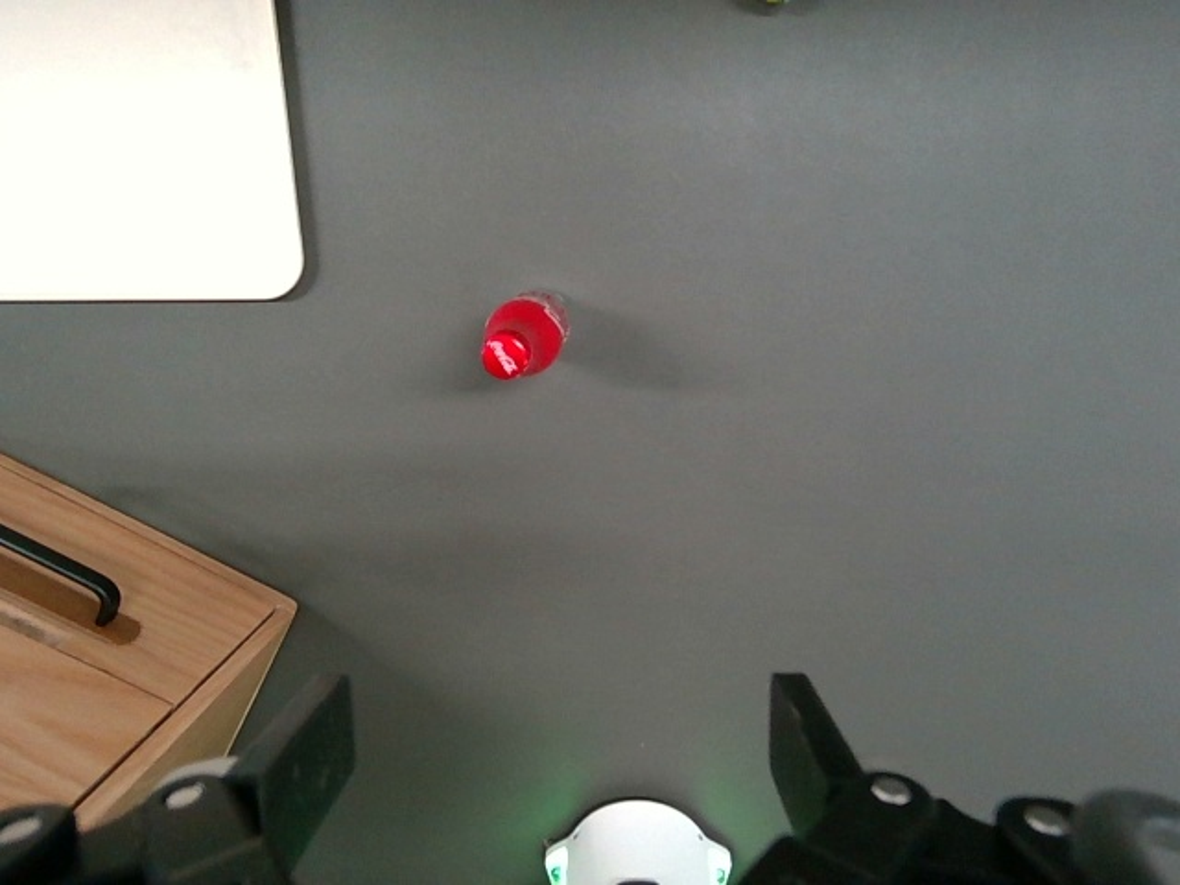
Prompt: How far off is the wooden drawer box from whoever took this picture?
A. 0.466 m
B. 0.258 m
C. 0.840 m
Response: A

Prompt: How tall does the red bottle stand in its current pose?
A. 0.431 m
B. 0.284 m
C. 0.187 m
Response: C

